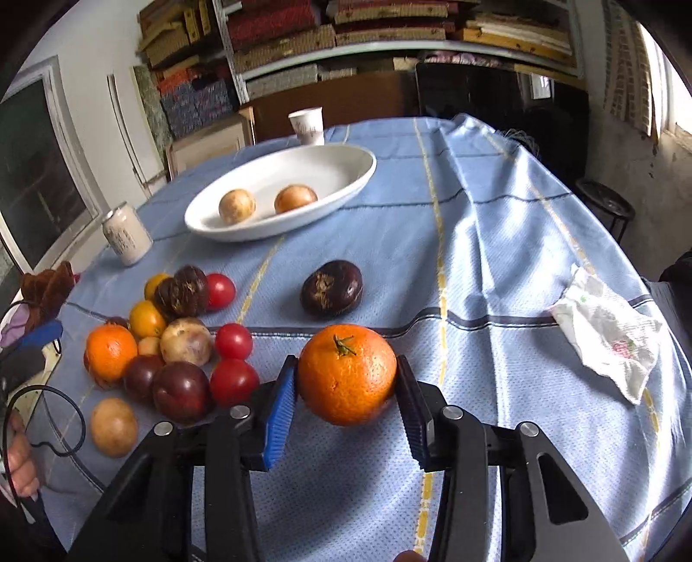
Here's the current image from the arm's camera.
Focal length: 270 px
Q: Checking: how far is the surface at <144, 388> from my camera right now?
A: 13.0cm
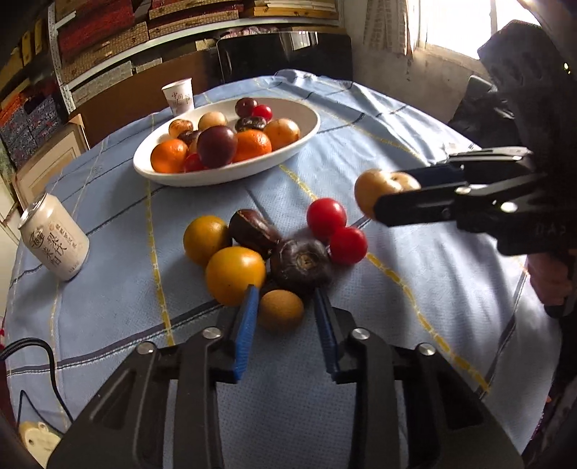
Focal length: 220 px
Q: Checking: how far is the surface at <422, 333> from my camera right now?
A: 11.4cm
